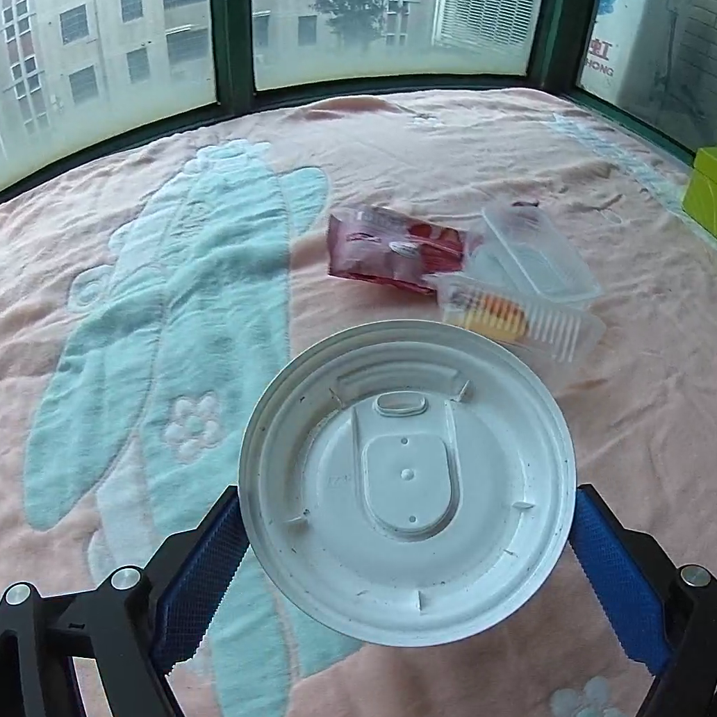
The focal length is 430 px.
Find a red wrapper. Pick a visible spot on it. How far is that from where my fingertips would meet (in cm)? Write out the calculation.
Where the fingertips would meet: at (406, 486), depth ≈ 13.1 cm
Red wrapper: at (378, 245), depth ≈ 26.1 cm
Forward = object depth − fingertip depth = 26.1 − 13.1 = 13.0 cm
Right of the fingertips ≈ -1.7 cm
Down from the fingertips ≈ -11.6 cm
Total distance = √(forward² + right² + down²) = √(13.0² + (-1.7)² + (-11.6)²) = 17.5 cm
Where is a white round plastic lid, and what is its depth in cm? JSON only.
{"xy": [406, 467], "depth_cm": 12.2}
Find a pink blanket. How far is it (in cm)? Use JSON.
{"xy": [58, 383], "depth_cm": 20.8}
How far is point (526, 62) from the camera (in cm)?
69.0
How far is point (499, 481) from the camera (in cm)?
12.0
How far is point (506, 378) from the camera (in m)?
0.129
